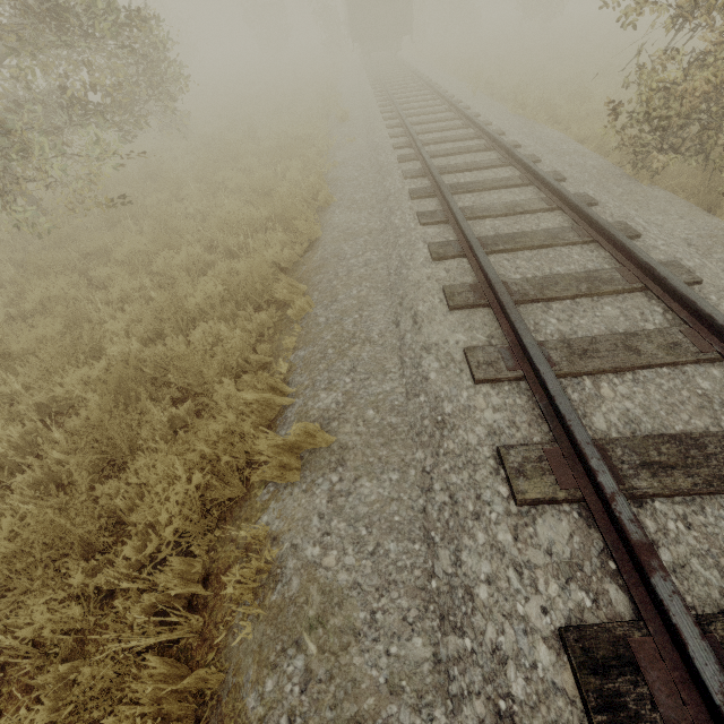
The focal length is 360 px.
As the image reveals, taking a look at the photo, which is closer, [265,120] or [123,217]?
[123,217]

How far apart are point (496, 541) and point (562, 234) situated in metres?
3.96

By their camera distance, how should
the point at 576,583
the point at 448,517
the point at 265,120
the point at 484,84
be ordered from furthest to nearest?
the point at 265,120 → the point at 484,84 → the point at 448,517 → the point at 576,583

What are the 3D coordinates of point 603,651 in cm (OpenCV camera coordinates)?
(113, 135, 169)

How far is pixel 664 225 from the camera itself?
4824mm

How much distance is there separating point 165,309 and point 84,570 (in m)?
2.97

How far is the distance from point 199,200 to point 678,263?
28.2ft

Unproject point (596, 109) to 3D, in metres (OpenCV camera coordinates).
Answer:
(6.44, -6.94, 9.94)

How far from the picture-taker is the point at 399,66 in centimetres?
1942

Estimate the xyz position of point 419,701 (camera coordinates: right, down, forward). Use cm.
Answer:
(28, 168, 179)

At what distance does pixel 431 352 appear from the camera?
11.1 feet

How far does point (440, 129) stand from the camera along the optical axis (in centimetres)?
891

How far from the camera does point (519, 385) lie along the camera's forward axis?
2957 millimetres

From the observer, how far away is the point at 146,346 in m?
4.82

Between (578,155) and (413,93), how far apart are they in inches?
348

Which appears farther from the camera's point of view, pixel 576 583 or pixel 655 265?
pixel 655 265

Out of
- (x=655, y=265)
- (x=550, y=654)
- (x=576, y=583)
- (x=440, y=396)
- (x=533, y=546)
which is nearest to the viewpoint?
(x=550, y=654)

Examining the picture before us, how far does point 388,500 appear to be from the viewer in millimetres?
2539

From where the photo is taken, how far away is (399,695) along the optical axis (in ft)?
5.95

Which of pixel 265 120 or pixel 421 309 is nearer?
pixel 421 309

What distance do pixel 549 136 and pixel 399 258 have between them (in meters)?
6.38

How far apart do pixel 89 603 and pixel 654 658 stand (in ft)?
11.9

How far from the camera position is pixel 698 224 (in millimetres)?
4754
